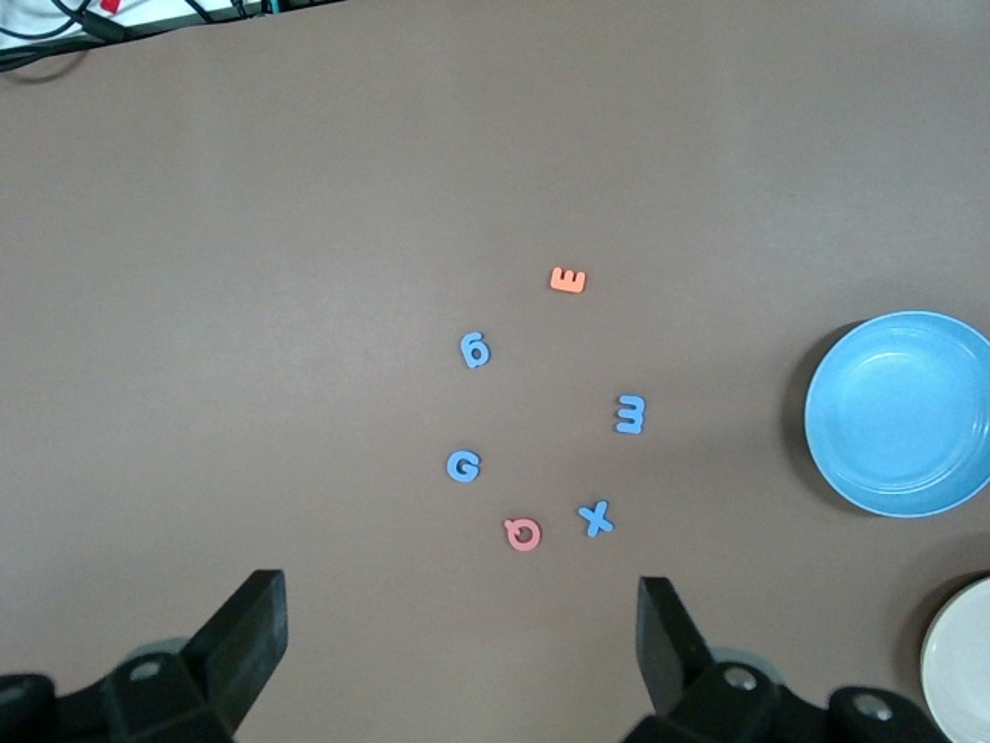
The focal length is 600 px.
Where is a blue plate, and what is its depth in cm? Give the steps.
Pixel: (899, 395)
Edges: (897, 313), (897, 516)
Apparent span = 516 - 313 = 203 px
True span: about 19.5 cm
Depth = focal length * true span / apparent span = 600 * 19.5 / 203 = 57.6 cm
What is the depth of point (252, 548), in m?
0.621
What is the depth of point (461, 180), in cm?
59.2
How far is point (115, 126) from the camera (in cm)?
60.1
